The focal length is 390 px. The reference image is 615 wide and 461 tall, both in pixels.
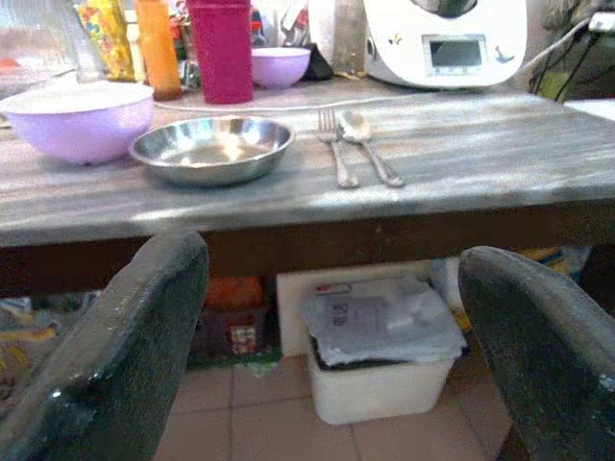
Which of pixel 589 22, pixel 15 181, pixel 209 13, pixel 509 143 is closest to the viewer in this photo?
pixel 15 181

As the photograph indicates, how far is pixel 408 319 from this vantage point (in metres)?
0.845

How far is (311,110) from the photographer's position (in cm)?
60.1

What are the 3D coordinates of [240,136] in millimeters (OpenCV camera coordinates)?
(-78, -105, 435)

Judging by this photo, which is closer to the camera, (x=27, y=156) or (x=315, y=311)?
(x=27, y=156)

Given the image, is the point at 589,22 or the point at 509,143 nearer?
the point at 509,143

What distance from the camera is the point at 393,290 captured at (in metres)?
0.927

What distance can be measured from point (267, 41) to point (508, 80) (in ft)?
1.627

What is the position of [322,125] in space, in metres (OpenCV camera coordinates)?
(0.016, -0.143, 0.528)

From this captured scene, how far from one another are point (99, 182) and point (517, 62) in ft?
2.313

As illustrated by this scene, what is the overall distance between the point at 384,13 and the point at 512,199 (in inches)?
20.41

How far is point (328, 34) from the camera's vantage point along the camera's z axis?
0.849m

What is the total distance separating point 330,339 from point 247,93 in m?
0.501

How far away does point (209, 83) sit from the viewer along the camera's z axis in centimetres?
63.7

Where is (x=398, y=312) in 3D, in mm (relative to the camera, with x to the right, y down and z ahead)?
(193, 179, 865)

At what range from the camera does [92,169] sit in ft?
1.331

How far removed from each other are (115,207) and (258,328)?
757 mm

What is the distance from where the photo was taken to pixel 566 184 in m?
0.355

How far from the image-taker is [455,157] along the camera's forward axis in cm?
41.9

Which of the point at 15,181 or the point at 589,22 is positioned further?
the point at 589,22

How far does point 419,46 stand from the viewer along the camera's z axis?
695 mm

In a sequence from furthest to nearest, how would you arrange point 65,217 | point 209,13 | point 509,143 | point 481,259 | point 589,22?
point 589,22, point 209,13, point 509,143, point 65,217, point 481,259

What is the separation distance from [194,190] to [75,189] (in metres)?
0.117
